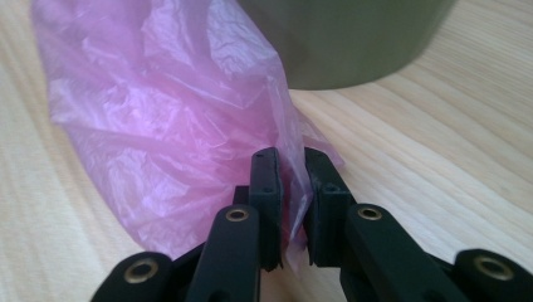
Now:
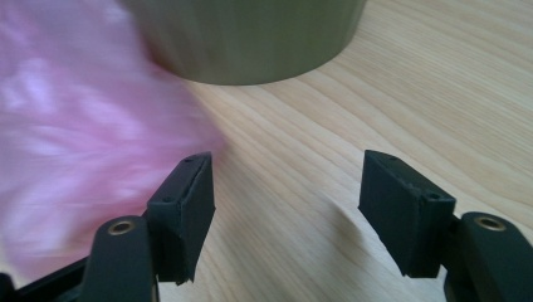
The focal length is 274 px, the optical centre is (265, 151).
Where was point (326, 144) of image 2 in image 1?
[418, 158]
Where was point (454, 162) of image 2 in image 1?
out of view
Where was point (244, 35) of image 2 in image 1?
[334, 38]
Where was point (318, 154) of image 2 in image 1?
[411, 170]
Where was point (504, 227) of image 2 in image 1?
on the gripper
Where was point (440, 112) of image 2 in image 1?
out of view
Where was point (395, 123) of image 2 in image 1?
[495, 137]
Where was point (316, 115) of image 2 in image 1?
[402, 125]
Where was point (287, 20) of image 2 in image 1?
[384, 22]
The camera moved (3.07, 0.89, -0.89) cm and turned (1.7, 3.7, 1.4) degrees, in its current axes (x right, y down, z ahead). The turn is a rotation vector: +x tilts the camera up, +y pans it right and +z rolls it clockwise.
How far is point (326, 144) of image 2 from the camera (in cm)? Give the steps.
Match in image 1: (418, 158)
Lens distortion: small
Corrected for the turn = (418, 158) rotated by (-1.7, -3.7, -1.4) degrees = (396, 162)
Parallax in x = 396 − 326 = 70 px
Pixels from centre = 396 − 265 = 131 px
Depth = (focal length × move right − pixels from centre × move ahead) ÷ parallax = (274 × 3.07 − 131 × (-0.89)) ÷ 70 = (841.18 − (-116.59)) ÷ 70 = 957.77 ÷ 70 = 13.7 cm
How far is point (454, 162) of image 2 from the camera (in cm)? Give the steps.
Match in image 1: out of view, so can't triangulate
Estimated depth ≈ 12.7 cm
